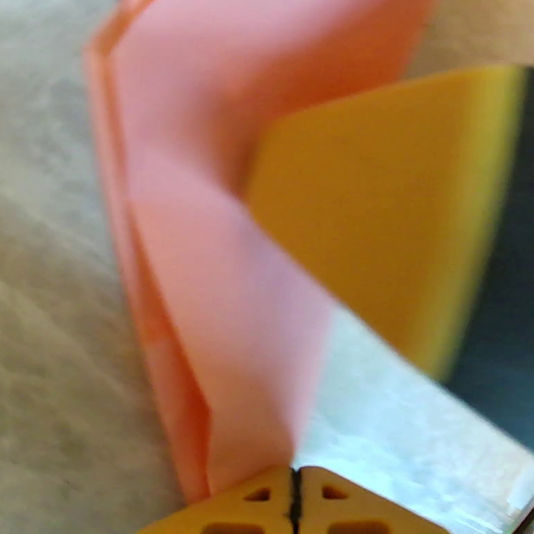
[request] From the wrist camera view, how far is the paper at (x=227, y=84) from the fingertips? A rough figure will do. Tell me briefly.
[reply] Right now, the paper at (x=227, y=84) is 7 centimeters from the gripper tips.
